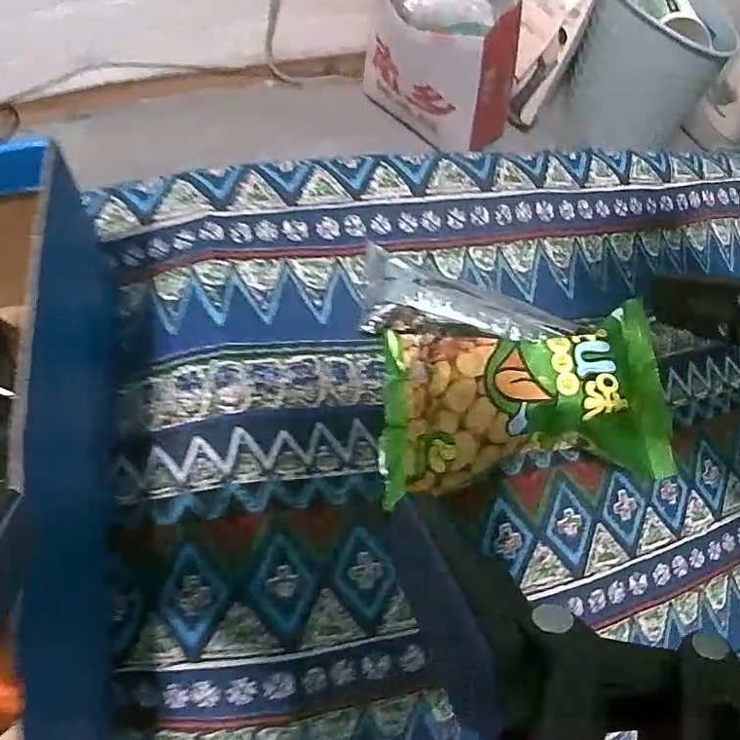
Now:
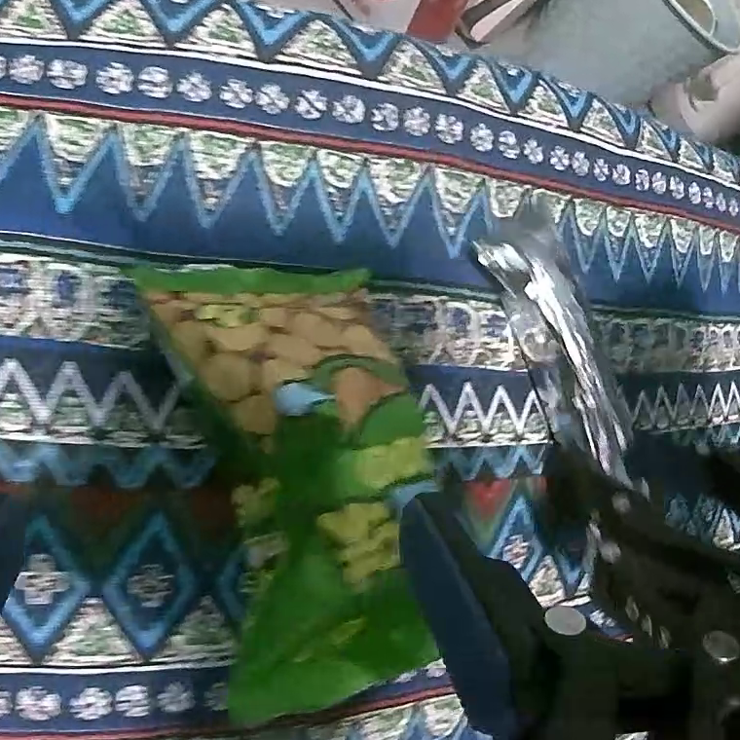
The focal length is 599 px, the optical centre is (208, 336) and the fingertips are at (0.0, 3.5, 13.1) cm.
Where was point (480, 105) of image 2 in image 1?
[559, 188]
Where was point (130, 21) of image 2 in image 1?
[326, 186]
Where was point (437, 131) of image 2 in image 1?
[537, 215]
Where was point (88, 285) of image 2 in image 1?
[353, 368]
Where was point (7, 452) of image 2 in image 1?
[328, 485]
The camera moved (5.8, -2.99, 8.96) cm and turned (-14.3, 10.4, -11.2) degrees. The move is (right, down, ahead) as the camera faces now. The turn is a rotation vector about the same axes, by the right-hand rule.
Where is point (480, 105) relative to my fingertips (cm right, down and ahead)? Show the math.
Match in image 1: (559, 188)
Lens distortion: too large to triangulate
Estimated depth ≈ 21.5 cm
Right of the camera ≈ 11.2 cm
Down from the camera ≈ -9.5 cm
From the fingertips = (right, down, depth) − fingertips = (11.2, -9.5, 21.5) − (0.0, 3.5, 13.1) = (11.2, -13.0, 8.4) cm
Between the fingers? no
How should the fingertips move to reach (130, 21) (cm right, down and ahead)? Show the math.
Match in image 1: (326, 186)
Lens distortion: too large to triangulate
Estimated depth ≈ 19.3 cm
Right of the camera ≈ -2.8 cm
Down from the camera ≈ -11.3 cm
From the fingertips = (right, down, depth) − fingertips = (-2.8, -11.3, 19.3) − (0.0, 3.5, 13.1) = (-2.8, -14.8, 6.2) cm
Between the fingers? no
